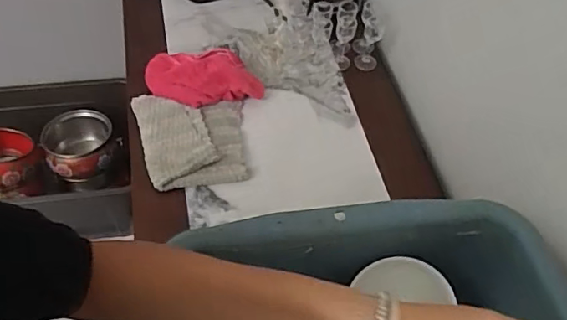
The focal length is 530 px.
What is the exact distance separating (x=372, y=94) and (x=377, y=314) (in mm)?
645

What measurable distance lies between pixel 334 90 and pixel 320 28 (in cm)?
10.1

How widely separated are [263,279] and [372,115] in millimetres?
633

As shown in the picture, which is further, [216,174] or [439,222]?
[216,174]

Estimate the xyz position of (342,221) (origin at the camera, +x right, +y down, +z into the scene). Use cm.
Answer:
(5.8, 6.2, 53.8)

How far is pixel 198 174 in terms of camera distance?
72.0 centimetres

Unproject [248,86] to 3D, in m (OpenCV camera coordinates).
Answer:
(-0.053, -0.110, 0.799)

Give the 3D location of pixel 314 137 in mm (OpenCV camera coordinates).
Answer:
(47, -33, 817)

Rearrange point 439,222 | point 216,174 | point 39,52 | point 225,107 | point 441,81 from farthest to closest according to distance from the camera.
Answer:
point 39,52 > point 441,81 > point 225,107 > point 216,174 > point 439,222

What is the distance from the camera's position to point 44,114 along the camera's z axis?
51.09 inches

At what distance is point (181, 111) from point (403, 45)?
422mm

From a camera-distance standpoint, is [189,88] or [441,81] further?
[441,81]

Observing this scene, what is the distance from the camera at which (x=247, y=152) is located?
2.552 feet

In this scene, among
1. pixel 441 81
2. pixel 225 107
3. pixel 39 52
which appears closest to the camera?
pixel 225 107

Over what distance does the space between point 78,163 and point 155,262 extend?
923mm

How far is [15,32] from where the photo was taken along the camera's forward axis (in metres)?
1.19

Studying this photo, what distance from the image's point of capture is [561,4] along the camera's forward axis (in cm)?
78.1

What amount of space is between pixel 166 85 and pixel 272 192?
0.752 feet

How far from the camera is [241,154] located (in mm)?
743

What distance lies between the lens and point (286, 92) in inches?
33.96

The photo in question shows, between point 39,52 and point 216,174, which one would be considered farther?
point 39,52

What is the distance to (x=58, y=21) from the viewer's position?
3.902 ft

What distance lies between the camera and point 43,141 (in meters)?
1.21
